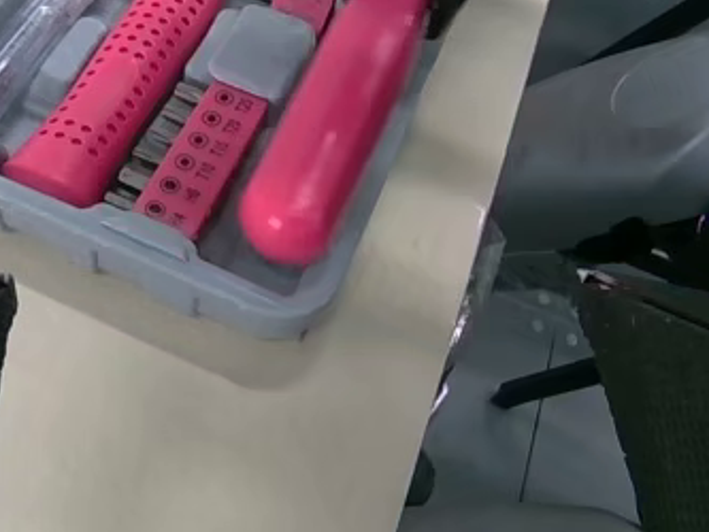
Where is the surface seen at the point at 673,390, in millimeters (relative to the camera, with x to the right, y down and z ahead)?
(31, 12, 87)

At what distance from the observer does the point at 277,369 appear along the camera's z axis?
0.627 feet

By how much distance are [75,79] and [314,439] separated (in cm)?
11.1

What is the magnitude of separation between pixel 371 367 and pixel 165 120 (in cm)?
8.2

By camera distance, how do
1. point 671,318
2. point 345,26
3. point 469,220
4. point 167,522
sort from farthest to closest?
point 469,220 > point 345,26 > point 167,522 > point 671,318

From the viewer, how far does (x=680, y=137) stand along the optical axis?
1.183 feet

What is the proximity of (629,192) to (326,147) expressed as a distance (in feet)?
0.796

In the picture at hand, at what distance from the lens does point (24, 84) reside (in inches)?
8.03

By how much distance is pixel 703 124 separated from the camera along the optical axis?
13.98 inches

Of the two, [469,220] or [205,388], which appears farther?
[469,220]

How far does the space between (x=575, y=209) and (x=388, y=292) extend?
0.734 ft

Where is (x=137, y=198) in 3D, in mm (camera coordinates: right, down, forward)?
(-52, -16, 196)

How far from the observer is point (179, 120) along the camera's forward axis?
0.684 ft

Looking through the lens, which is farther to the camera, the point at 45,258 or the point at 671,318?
the point at 45,258

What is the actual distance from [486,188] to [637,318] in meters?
0.144

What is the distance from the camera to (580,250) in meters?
0.431

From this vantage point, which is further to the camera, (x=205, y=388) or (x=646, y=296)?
(x=205, y=388)

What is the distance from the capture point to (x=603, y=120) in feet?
1.274

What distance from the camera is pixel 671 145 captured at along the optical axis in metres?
0.363

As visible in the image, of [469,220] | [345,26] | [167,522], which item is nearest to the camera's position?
[167,522]

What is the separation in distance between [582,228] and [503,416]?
0.670 m

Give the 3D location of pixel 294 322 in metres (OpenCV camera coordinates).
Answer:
(-0.013, 0.012, 0.180)

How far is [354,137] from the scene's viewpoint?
17.9cm
